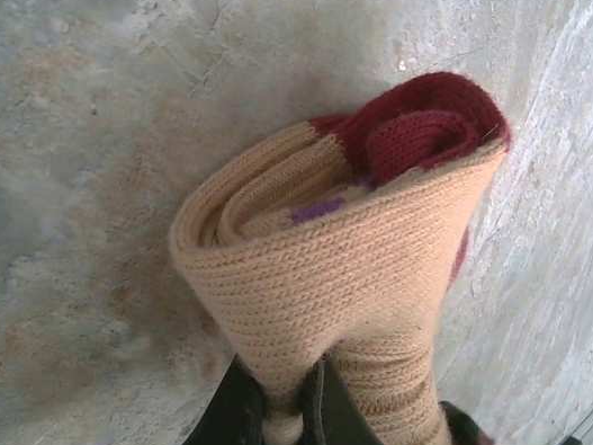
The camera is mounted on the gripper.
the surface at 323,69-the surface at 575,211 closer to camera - the surface at 323,69
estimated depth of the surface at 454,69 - 150 mm
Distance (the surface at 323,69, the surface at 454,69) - 61 mm
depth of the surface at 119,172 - 85 mm
